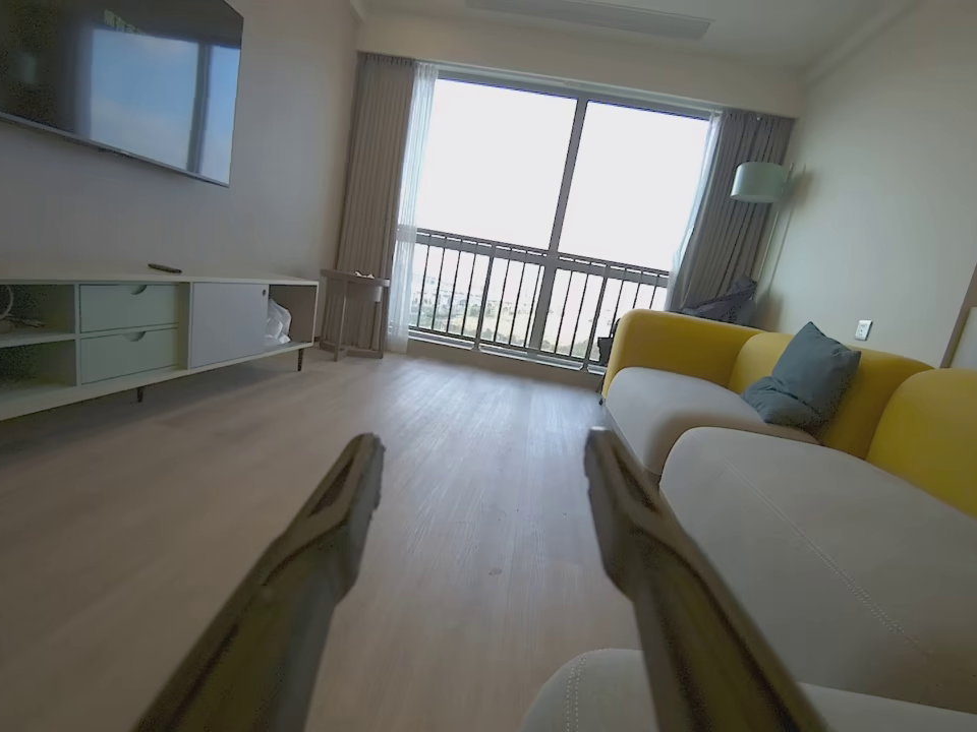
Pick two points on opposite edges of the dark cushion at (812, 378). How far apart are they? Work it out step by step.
Real size ≈ 33.2 cm
Edge pixels: (772, 423), (842, 345)
Apparent size = √((842 − 772)² + (423 − 345)²) = 105 px
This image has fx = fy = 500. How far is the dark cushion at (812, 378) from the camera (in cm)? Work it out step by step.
Depth = focal length × real size / apparent size = 500 × 33.2 / 105 = 158.1 cm
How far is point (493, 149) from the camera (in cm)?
345.4
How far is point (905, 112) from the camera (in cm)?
202.5
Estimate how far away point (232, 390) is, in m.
2.083
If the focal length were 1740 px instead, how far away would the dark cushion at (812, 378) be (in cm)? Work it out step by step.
Depth = focal length × real size / apparent size = 1740 × 33.2 / 105 = 550.2 cm
